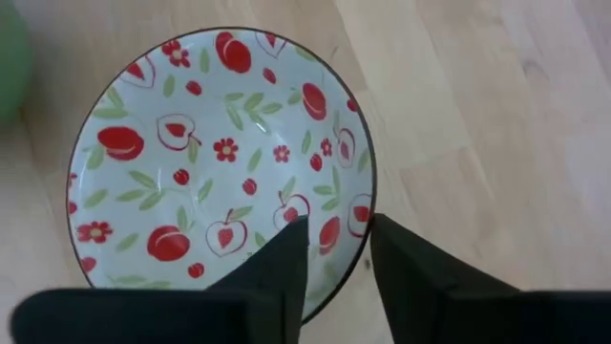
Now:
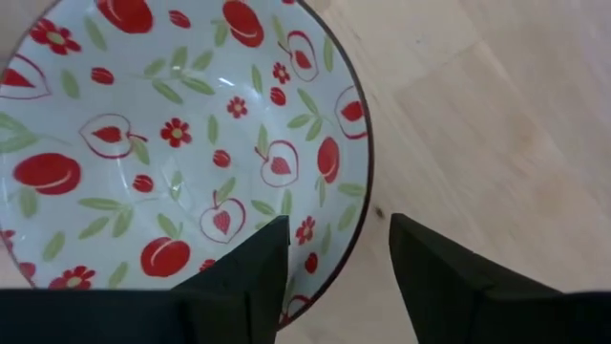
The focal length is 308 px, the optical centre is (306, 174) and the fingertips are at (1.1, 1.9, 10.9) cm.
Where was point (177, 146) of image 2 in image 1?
[221, 160]
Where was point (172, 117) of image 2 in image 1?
[229, 136]
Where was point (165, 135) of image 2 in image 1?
[217, 147]
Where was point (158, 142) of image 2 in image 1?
[209, 151]
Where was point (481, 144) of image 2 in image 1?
[456, 227]
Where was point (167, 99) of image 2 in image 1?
[231, 122]
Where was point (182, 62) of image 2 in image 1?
[256, 102]
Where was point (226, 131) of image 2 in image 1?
[264, 167]
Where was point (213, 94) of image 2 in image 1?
[268, 135]
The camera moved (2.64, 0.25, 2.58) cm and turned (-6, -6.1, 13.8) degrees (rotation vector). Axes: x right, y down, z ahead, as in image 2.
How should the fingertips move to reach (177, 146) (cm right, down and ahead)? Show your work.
In image 1: (221, 160)
Lens distortion: small
With the camera's turn undone = (221, 160) rotated by (6, 6.1, -13.8) degrees = (250, 145)
Shift in x = 250 - 177 = 73 px
Pixels from centre = 250 - 306 = -56 px
Depth = (focal length × move right - pixels from centre × move ahead) / shift = (308 × 2.64 - (-56) × 2.58) / 73 = (813.12 - (-144.48)) / 73 = 957.6 / 73 = 13.1 cm
Right of the camera = (x - centre x) × depth / focal length = (177 - 306) × 13.1 / 308 = -5.5 cm
Down from the camera = (y - centre y) × depth / focal length = (146 - 174) × 13.1 / 308 = -1.2 cm
Offset = (right, down, depth) - fingertips = (-5.5, -1.2, 13.1) - (1.1, 1.9, 10.9) = (-6.6, -3.1, 2.2) cm
Between the fingers? no
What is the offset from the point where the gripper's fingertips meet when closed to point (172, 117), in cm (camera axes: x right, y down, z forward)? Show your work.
In image 1: (229, 136)
Lens distortion: small
With the camera's turn undone = (229, 136) rotated by (6, 6.1, -13.8) degrees = (251, 120)
Shift in x = 251 - 172 = 79 px
Pixels from centre = 251 - 306 = -55 px
Depth = (focal length × move right - pixels from centre × move ahead) / shift = (308 × 2.64 - (-55) × 2.58) / 79 = (813.12 - (-141.9)) / 79 = 955.02 / 79 = 12.1 cm
Right of the camera = (x - centre x) × depth / focal length = (172 - 306) × 12.1 / 308 = -5.3 cm
Down from the camera = (y - centre y) × depth / focal length = (117 - 174) × 12.1 / 308 = -2.2 cm
Offset = (right, down, depth) - fingertips = (-5.3, -2.2, 12.1) - (1.1, 1.9, 10.9) = (-6.4, -4.1, 1.2) cm
Between the fingers? no
